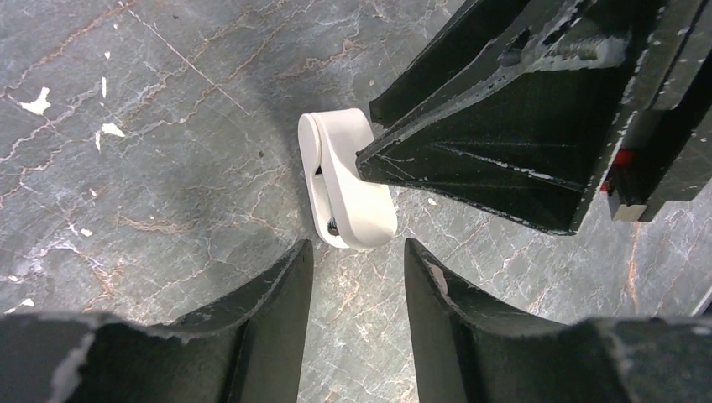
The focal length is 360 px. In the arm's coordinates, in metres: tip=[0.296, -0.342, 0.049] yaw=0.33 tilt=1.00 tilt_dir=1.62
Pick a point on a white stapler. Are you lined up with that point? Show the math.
White stapler: at (348, 181)
Going straight down, the gripper lands at: (357, 247)
Gap right in the picture ≈ -0.004 m
Gap up in the picture ≈ 0.027 m
Picture right, in the arm's axes = (cos(yaw), sin(yaw)) = (cos(0.33), sin(0.33)) = (0.946, 0.324)
Picture up, in the arm's axes = (-sin(yaw), cos(yaw)) = (-0.324, 0.946)
Move = gap right × picture right + gap up × picture up = -0.004 × (0.946, 0.324) + 0.027 × (-0.324, 0.946) = (-0.013, 0.024) m
Target = tip + move = (0.296, -0.342) + (-0.013, 0.024) = (0.283, -0.318) m
Length of the move = √((-0.013)² + 0.024²) = 0.027 m
Lined up (within 0.02 m)? 0.027 ≥ 0.02, so no
